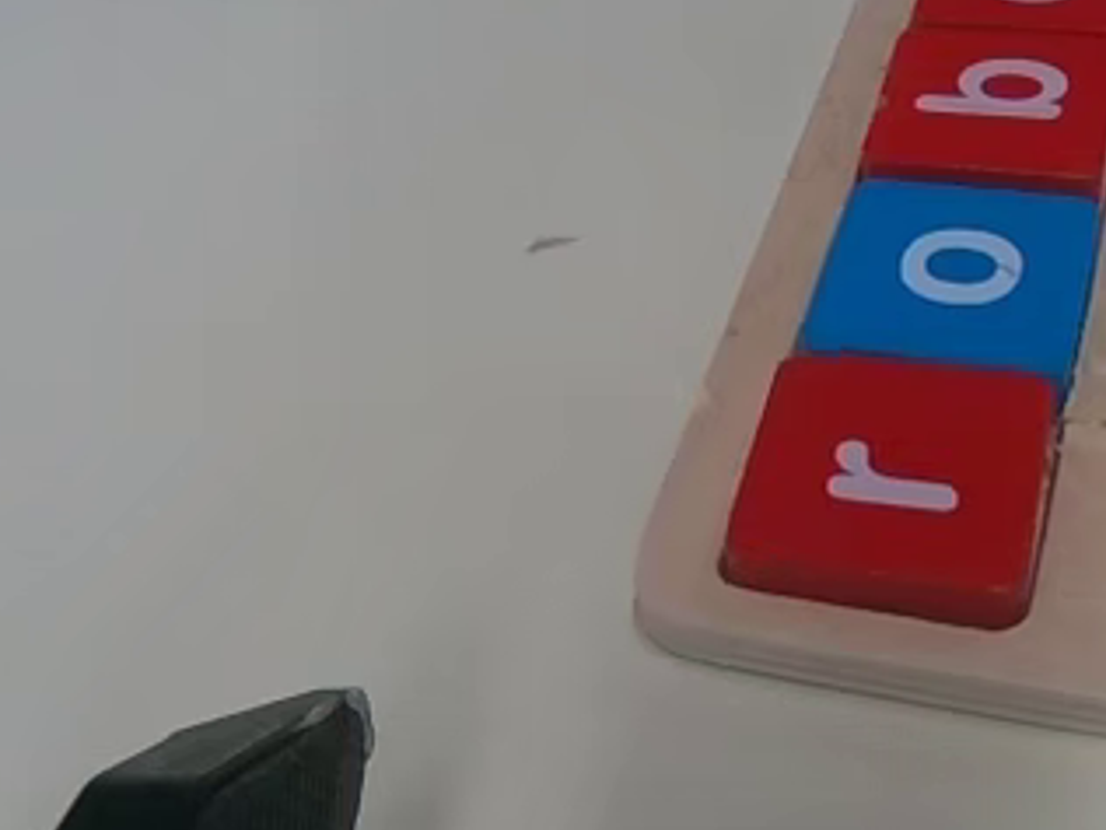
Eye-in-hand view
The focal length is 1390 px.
What's the camera depth reading for the red block near (894, 478)? Report lengths in m.
=> Maybe 0.141 m.
Test: the red block near (894, 478) width greater than 0.071 m?
=> Nope.
